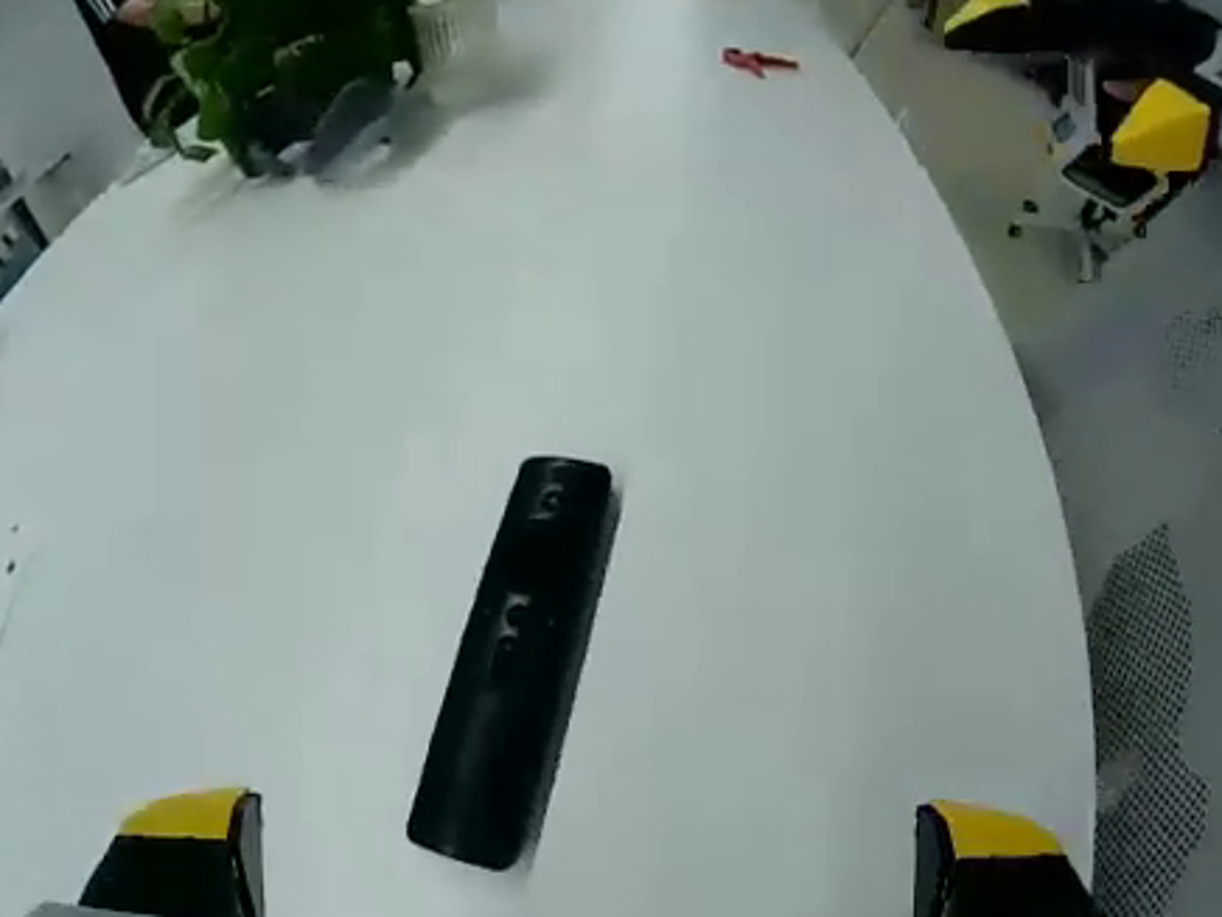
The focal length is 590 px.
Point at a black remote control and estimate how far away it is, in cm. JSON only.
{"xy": [517, 660], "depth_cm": 19.1}
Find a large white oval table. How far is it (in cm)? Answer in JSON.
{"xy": [788, 351], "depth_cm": 27.0}
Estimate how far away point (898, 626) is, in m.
0.197
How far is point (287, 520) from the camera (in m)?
0.243
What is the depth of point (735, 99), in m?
0.444
